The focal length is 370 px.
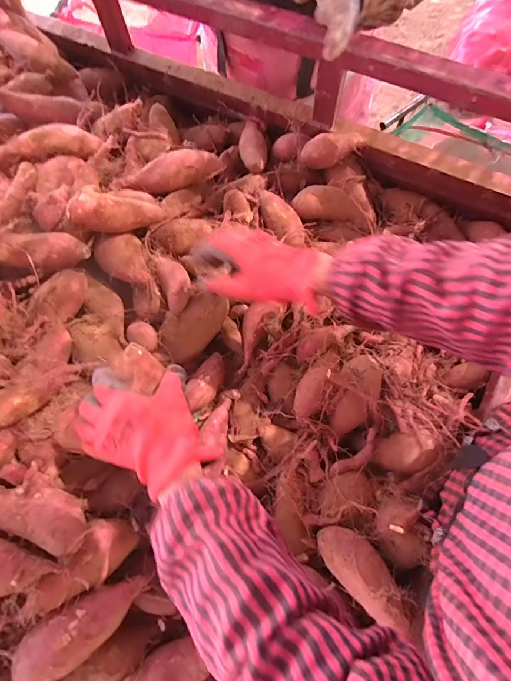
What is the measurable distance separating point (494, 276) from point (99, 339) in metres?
0.479

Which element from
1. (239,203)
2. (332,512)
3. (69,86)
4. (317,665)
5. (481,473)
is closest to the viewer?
(317,665)

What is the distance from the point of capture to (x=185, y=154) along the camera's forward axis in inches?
23.54

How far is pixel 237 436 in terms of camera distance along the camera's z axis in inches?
19.53

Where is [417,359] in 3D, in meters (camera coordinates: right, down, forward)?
(0.242, 0.028, 0.551)

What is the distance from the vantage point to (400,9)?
0.562 m

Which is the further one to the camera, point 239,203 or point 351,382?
point 239,203

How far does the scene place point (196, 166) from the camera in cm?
59.9

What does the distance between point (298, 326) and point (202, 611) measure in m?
0.369

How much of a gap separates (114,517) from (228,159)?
0.622 m

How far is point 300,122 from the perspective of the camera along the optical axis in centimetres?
66.8

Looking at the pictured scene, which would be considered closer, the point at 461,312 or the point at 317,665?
the point at 317,665

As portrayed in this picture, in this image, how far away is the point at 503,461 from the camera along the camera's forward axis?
30.8cm

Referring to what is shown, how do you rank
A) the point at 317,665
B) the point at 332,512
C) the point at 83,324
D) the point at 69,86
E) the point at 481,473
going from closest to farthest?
the point at 317,665 → the point at 481,473 → the point at 332,512 → the point at 83,324 → the point at 69,86

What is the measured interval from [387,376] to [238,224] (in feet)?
1.122

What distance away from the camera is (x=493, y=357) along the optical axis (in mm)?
381

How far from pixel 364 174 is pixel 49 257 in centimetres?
55.0

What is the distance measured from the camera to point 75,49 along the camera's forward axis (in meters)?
0.794

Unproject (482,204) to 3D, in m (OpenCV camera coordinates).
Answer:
(0.402, -0.241, 0.653)

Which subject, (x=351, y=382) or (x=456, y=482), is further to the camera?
(x=351, y=382)

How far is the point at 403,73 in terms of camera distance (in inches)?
20.31

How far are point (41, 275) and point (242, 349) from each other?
294 mm

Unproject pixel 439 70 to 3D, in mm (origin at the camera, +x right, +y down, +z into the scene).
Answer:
(250, -367, 501)
